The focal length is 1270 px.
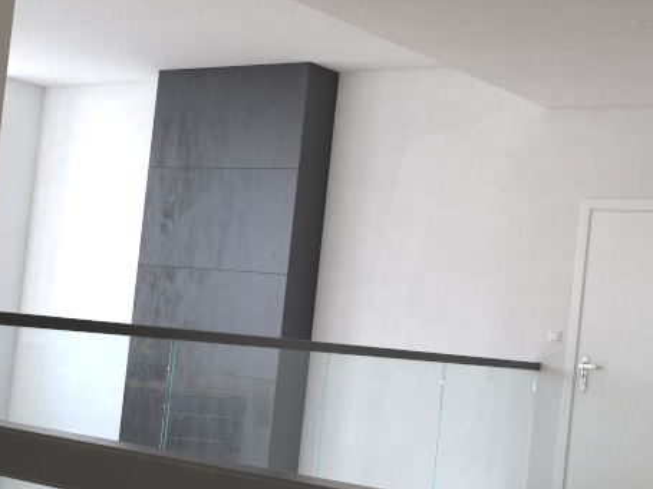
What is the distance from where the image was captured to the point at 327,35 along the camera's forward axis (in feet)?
26.4

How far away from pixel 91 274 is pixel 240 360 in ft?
16.5

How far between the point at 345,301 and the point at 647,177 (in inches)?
94.2

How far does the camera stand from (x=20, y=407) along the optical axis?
4922 millimetres

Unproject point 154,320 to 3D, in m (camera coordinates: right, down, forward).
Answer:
(-1.26, 0.57, 9.57)

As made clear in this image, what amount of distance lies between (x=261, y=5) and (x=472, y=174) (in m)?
1.78

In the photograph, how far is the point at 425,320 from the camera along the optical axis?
8.39m

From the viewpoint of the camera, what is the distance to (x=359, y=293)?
28.8ft

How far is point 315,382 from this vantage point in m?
6.20

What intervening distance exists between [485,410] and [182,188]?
325 centimetres

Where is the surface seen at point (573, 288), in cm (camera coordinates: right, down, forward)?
(151, 27, 770)

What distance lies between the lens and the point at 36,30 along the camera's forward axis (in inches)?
355

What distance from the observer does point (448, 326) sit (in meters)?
8.26

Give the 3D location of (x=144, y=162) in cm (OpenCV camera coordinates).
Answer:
(-143, -64, 1034)

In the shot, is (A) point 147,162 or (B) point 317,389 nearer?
(B) point 317,389

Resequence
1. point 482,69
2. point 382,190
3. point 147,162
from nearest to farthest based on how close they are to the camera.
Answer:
point 482,69 < point 382,190 < point 147,162

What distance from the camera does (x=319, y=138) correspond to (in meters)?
9.00

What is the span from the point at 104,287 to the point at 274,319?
2.18 m

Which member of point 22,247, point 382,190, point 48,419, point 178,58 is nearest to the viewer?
point 48,419

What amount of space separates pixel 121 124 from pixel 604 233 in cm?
454

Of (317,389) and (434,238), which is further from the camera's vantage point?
(434,238)

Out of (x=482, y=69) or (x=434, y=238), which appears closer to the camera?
(x=482, y=69)

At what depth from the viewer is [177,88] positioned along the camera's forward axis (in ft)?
31.9
